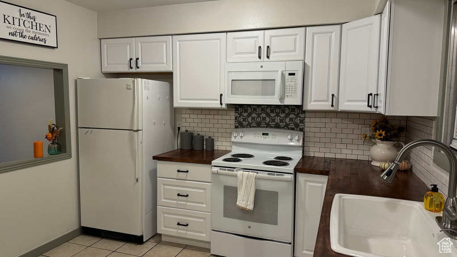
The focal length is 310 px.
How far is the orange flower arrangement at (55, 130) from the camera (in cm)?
307.8
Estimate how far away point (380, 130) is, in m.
2.783
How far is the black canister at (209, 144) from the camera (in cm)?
348.6
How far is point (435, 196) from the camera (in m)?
1.504
